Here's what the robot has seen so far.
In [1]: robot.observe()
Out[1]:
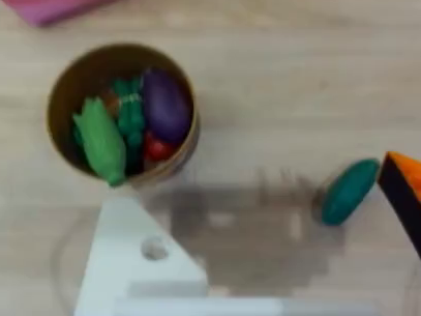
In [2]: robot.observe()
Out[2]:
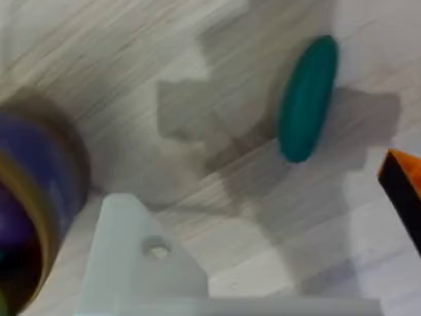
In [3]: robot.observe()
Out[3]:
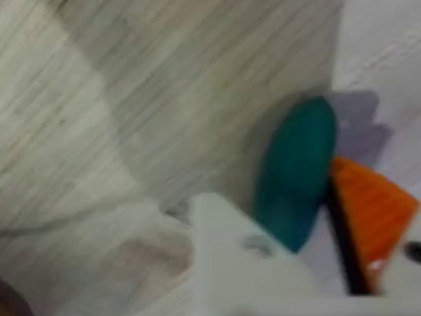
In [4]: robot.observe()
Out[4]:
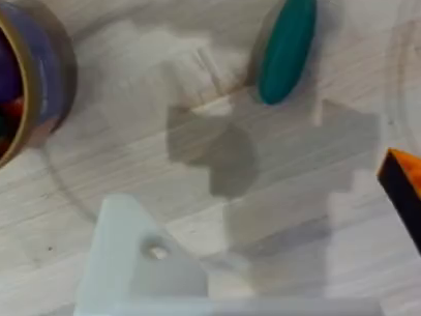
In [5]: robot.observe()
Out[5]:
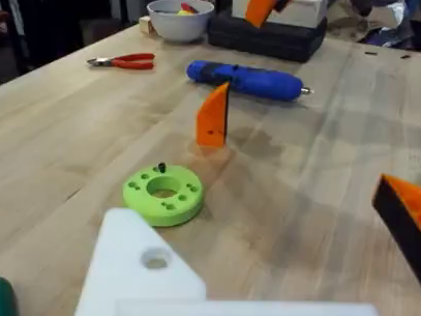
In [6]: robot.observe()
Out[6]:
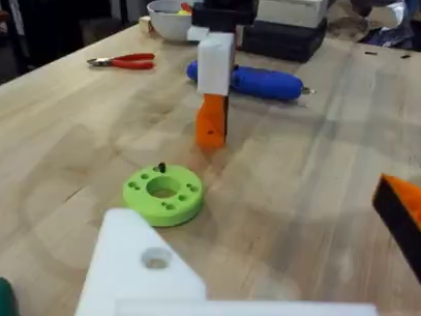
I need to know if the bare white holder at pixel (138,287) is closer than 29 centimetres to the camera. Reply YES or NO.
YES.
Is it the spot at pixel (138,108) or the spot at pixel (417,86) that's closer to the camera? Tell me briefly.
That would be the spot at pixel (138,108).
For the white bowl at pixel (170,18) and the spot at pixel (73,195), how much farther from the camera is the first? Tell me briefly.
Around 38.1 centimetres deeper.
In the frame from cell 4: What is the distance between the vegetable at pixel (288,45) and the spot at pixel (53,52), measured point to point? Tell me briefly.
I'd say 19.3 centimetres.
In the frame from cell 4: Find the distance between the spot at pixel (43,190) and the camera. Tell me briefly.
It's 35.8 centimetres away.
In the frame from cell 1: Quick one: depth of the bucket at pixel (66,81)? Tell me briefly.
The depth is 38.2 centimetres.
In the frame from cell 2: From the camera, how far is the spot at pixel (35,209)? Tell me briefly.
Roughly 23.0 centimetres.
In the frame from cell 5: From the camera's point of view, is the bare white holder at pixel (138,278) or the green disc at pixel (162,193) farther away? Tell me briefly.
I think the green disc.
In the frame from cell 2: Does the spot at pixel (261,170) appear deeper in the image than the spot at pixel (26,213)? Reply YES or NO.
YES.
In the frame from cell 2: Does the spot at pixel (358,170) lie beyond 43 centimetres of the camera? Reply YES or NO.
NO.
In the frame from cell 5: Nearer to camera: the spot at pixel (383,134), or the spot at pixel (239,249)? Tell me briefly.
It's the spot at pixel (239,249).
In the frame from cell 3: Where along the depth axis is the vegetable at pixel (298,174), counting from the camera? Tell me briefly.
Around 17.9 centimetres.
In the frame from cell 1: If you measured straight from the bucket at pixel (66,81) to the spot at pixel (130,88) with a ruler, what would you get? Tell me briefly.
I'd say 6.5 centimetres.
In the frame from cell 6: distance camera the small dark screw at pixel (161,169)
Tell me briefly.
Around 43.6 centimetres.
